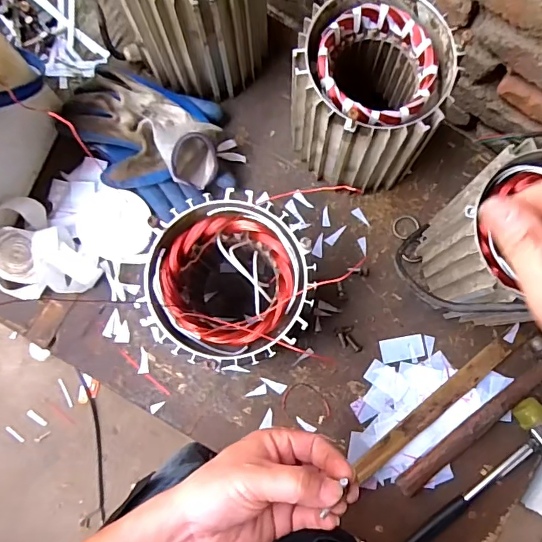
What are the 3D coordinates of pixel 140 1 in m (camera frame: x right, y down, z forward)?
(-0.102, -0.215, 0.409)

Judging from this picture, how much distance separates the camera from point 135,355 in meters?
0.496

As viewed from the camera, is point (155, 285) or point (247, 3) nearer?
point (155, 285)

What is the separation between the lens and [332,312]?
50.3 cm

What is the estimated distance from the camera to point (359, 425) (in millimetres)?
484

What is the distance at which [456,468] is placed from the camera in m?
0.478

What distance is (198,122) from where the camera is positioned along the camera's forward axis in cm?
50.6

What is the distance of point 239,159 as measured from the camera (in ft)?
1.725

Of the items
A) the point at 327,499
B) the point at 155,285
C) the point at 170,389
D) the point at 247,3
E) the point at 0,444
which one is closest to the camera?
the point at 327,499

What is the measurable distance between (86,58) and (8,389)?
0.963 m

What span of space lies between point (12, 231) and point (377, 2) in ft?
1.310

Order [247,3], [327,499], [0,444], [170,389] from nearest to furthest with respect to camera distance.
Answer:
1. [327,499]
2. [247,3]
3. [170,389]
4. [0,444]

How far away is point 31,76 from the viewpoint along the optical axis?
0.468m

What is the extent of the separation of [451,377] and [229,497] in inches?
12.09

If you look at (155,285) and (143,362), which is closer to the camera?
(155,285)

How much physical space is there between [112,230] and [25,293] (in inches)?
4.23

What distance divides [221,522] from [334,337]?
25.3cm

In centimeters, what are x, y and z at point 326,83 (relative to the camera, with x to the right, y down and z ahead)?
(4.9, -15.5, 40.0)

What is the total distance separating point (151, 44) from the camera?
1.524ft

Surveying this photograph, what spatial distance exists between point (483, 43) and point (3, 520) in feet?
4.578

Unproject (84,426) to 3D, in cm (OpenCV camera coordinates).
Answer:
(-46.6, 40.1, 119.8)

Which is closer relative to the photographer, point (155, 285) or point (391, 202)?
point (155, 285)

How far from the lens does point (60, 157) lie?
52.5cm
